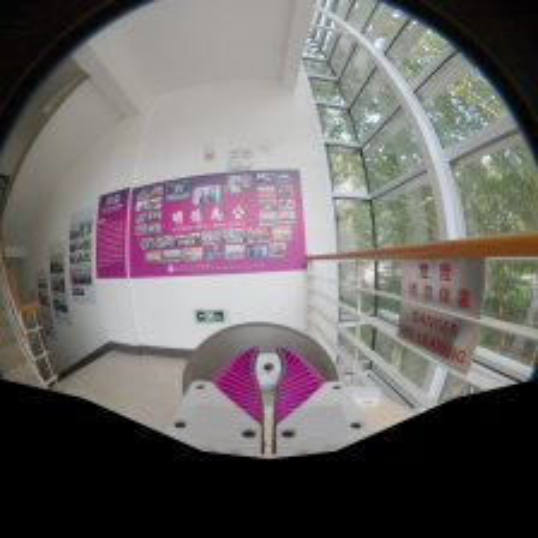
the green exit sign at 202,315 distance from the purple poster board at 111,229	176 cm
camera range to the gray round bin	107 cm
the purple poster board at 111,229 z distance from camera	223 cm
